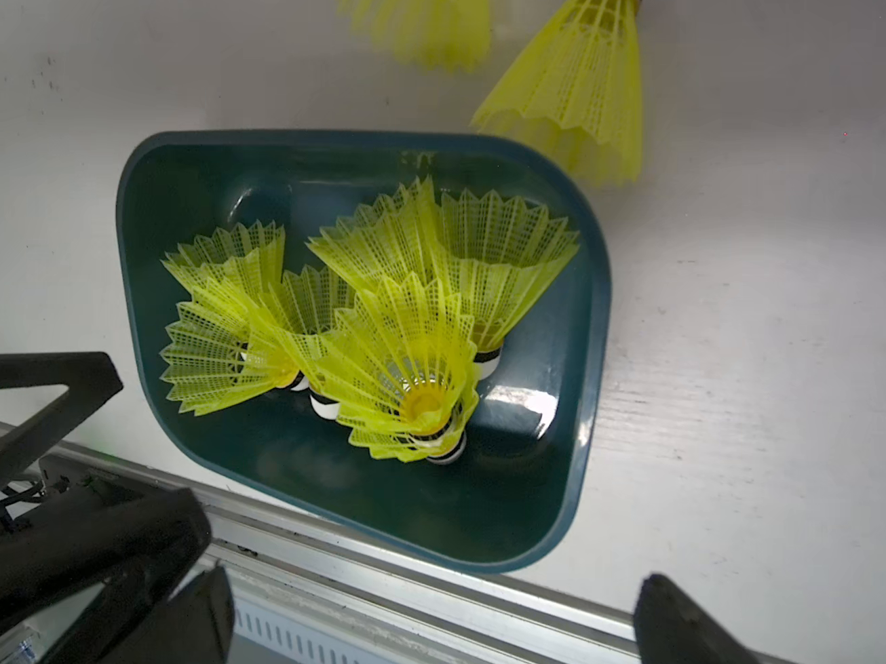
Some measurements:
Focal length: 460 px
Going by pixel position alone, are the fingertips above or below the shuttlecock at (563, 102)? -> below
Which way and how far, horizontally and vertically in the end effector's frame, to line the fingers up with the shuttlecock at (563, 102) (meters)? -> right 0.045 meters and up 0.086 meters
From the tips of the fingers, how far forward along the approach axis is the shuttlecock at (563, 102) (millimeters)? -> 100 millimeters
